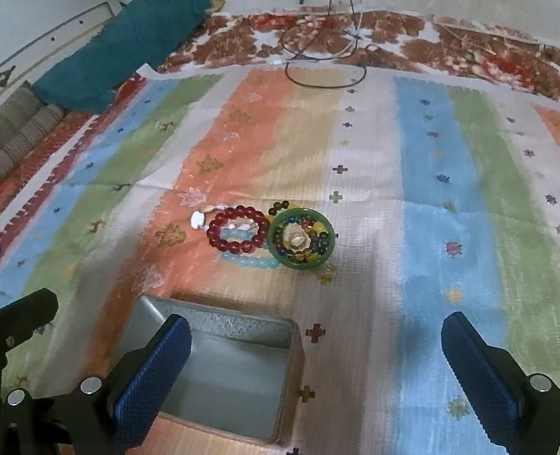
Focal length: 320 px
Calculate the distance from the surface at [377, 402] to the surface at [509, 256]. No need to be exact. Somewhere around 22 cm.
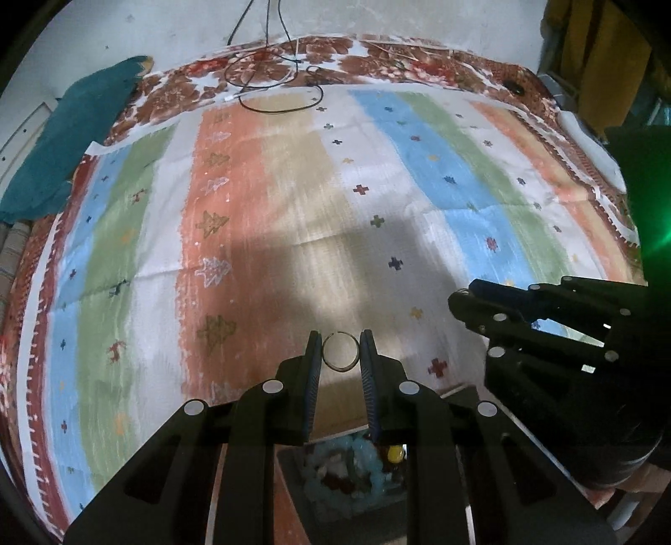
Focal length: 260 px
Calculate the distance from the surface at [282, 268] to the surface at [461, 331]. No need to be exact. Somewhere around 19 cm.
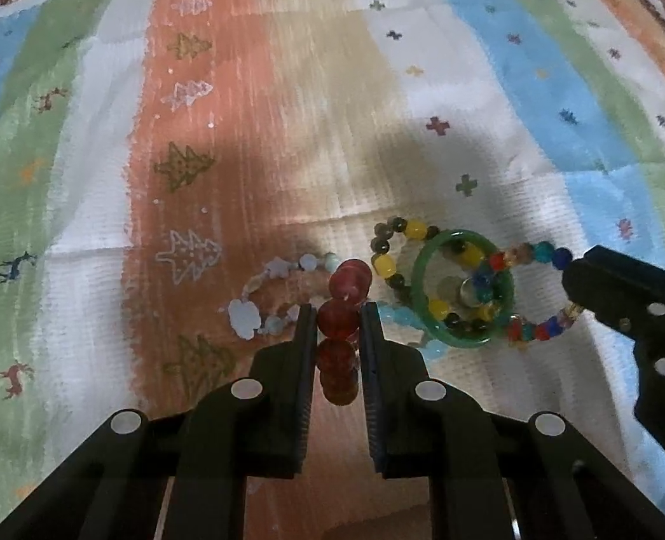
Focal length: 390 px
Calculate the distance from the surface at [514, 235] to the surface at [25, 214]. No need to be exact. Somewhere around 35 cm.
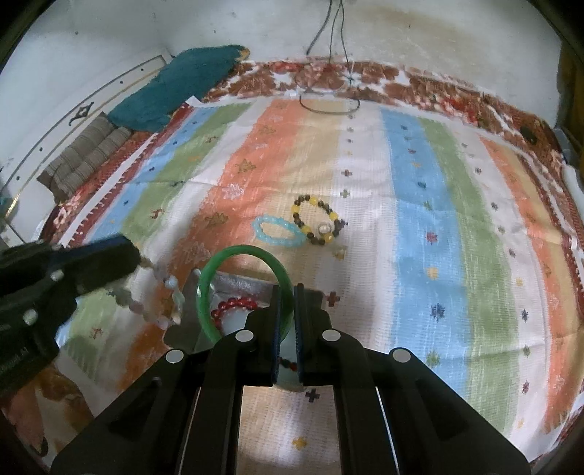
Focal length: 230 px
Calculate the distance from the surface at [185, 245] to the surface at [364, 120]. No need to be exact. Somewhere around 49 cm.
